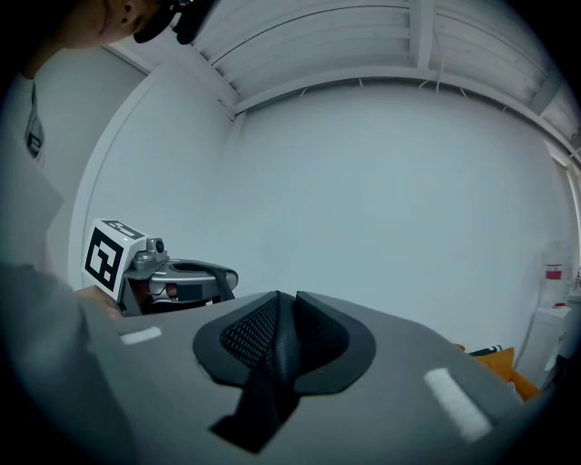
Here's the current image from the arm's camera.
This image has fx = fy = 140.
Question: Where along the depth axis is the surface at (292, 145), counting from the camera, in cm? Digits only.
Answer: 100.2

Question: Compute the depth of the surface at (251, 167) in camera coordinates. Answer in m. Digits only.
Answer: 1.130

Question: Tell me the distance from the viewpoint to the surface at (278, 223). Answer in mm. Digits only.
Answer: 933

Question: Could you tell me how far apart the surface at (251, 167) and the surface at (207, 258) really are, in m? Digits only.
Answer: 0.918

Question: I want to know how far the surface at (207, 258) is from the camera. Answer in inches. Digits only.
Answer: 45.0

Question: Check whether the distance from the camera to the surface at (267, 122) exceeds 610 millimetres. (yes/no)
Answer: Yes.

